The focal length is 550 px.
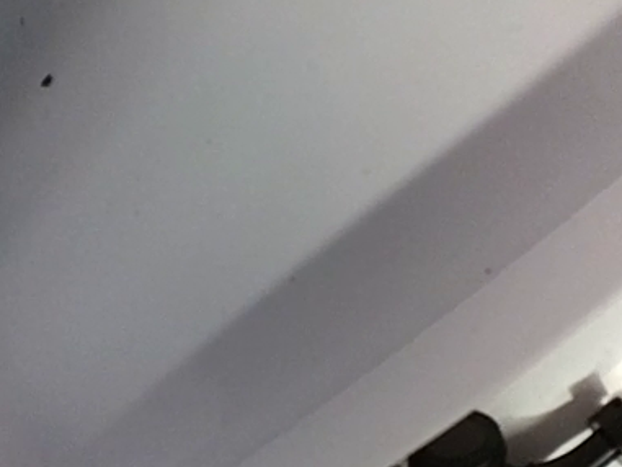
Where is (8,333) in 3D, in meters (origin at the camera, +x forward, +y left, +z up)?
(0.095, 0.059, -0.019)

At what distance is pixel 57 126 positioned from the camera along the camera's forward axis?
0.292ft

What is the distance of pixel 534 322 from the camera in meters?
0.061

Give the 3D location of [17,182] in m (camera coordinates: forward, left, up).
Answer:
(0.091, 0.054, 0.010)

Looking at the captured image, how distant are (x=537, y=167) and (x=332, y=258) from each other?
3.6 cm

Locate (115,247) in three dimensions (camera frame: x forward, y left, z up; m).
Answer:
(0.090, 0.033, -0.002)

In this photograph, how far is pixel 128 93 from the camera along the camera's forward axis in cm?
8.7

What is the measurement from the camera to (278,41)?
83mm

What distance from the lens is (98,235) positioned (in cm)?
9.0

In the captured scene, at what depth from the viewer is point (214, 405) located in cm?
9.1

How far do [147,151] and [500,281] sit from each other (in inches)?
2.38

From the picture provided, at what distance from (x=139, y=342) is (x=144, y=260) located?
0.014 m

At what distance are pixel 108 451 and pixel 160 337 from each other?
0.090 ft

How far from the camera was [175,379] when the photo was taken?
0.092 metres

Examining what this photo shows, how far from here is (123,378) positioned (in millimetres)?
93

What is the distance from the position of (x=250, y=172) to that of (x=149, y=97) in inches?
0.85

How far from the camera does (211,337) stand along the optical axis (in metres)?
0.090
